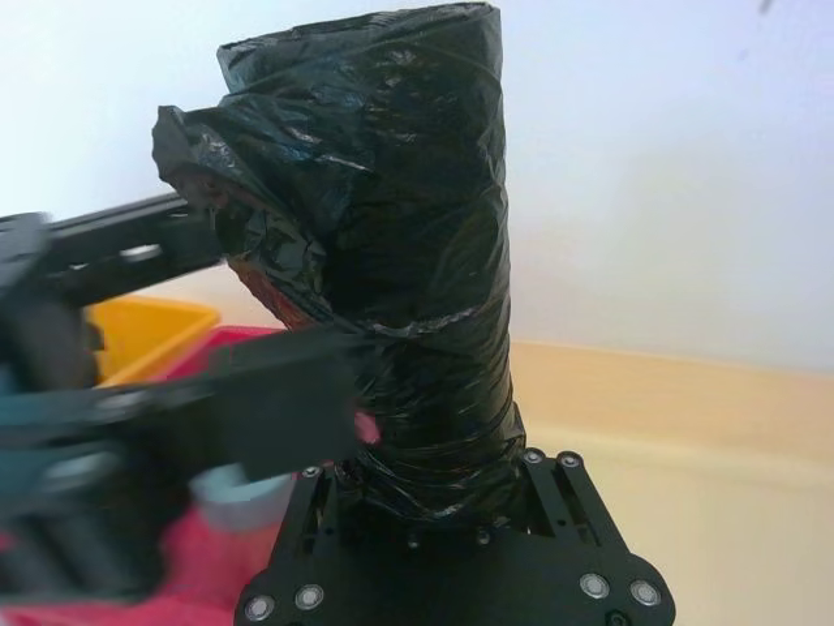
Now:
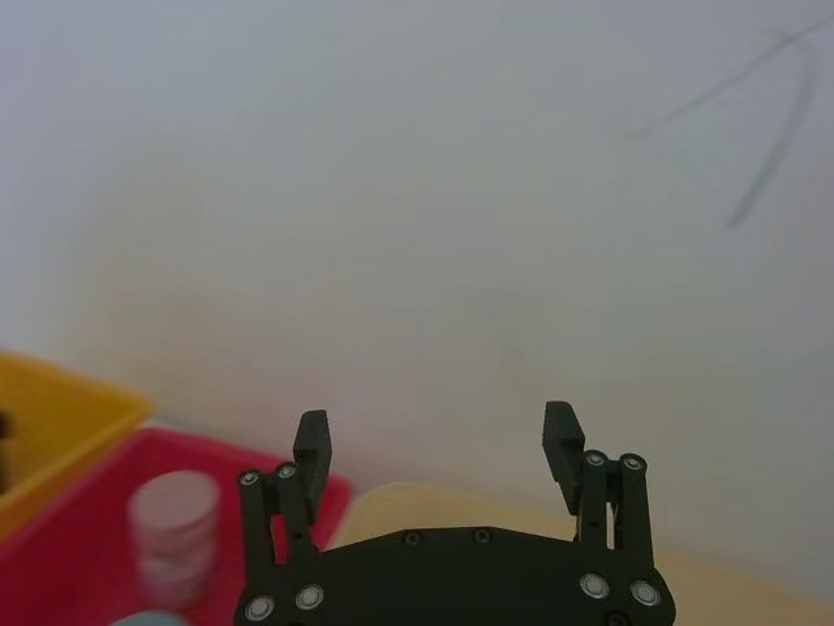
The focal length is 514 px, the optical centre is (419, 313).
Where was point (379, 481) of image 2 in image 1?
hidden
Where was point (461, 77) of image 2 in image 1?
out of view
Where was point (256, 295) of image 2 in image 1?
hidden
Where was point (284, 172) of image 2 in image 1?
hidden
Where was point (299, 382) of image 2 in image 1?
hidden
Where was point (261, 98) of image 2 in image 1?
out of view
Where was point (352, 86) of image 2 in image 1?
out of view
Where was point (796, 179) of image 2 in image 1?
out of view
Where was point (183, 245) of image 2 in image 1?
hidden
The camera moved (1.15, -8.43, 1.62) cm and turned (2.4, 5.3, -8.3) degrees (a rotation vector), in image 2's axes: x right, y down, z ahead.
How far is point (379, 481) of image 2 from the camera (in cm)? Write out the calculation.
In image 1: hidden, so can't triangulate
Depth by eye ≈ 46.3 cm
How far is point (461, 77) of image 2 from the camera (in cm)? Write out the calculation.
In image 1: out of view, so can't triangulate
Depth by eye ≈ 32.7 cm
